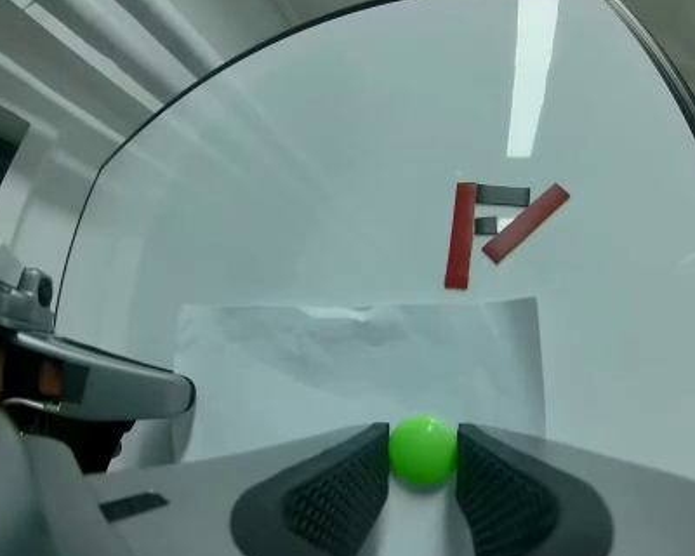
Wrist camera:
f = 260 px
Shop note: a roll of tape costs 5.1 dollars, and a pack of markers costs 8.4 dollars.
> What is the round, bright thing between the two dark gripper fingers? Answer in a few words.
A green ball
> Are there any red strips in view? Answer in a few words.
Yes, there are.
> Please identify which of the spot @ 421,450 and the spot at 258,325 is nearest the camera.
spot @ 421,450
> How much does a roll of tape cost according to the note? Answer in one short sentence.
A roll of tape costs 5.1 dollars.
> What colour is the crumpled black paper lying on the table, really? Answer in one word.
White
